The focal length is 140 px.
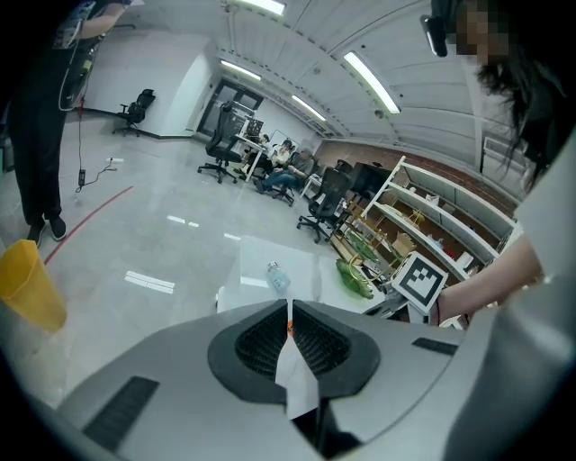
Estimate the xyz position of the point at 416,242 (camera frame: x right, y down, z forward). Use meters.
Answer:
(2.083, 0.169, 1.772)

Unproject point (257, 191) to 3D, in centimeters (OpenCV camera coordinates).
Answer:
(-61.1, -77.7, 246.5)

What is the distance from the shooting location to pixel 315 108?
10.693ft

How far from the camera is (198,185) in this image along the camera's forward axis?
144.0cm

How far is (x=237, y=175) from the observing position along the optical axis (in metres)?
2.562

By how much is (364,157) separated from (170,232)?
4.305 metres

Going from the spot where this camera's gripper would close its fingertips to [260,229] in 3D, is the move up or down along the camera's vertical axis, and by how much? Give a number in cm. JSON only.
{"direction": "up", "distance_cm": 8.9}

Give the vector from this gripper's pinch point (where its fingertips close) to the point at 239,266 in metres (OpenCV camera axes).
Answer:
(-0.147, 0.042, 0.246)

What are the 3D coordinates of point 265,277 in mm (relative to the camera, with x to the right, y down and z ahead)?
(-72, 129, 371)

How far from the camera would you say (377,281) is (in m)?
0.767

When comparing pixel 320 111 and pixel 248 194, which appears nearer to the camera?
pixel 248 194

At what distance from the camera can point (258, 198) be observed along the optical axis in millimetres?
2167

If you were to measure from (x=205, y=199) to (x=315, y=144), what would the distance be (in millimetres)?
5460

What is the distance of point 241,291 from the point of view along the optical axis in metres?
0.295

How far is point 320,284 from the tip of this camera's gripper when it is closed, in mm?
415

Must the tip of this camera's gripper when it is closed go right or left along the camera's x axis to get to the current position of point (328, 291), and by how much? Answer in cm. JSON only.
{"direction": "right", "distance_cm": 13.8}

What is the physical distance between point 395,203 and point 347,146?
9.247 ft

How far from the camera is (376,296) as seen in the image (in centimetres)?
63.9

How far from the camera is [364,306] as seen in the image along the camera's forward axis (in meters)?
0.509

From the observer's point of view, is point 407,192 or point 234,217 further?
point 407,192

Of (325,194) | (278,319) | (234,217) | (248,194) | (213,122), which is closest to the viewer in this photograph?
(278,319)

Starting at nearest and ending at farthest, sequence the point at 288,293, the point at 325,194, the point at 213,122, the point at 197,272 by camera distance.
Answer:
1. the point at 288,293
2. the point at 197,272
3. the point at 325,194
4. the point at 213,122

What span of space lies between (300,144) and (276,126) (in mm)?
1175

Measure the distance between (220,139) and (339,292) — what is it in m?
2.312

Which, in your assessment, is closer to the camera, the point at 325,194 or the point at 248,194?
the point at 325,194

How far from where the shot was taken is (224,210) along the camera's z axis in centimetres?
135.4

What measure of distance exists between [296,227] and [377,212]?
1818mm
